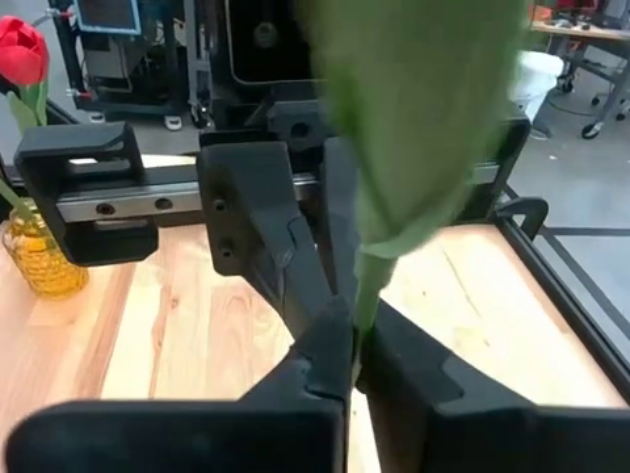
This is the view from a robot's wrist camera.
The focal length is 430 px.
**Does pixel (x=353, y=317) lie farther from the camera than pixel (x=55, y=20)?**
no

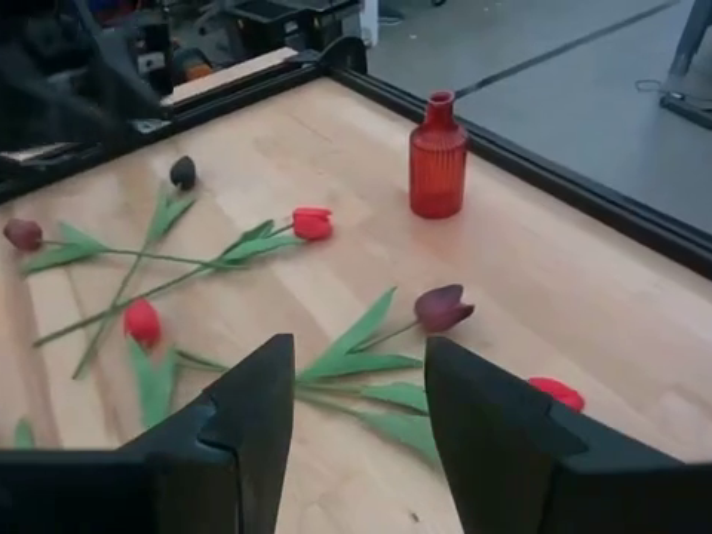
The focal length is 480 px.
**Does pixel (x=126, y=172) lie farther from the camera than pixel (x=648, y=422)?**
yes

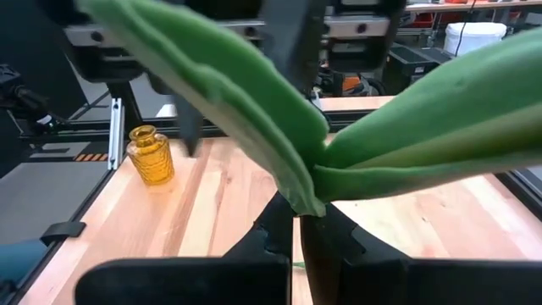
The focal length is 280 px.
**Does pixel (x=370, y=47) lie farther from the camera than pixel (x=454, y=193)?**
no

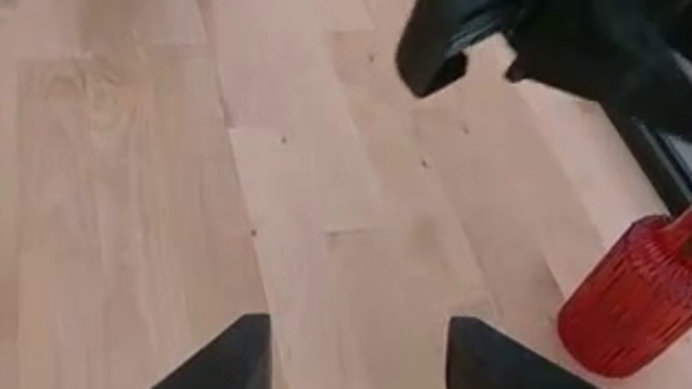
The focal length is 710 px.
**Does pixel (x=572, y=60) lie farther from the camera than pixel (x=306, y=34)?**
no

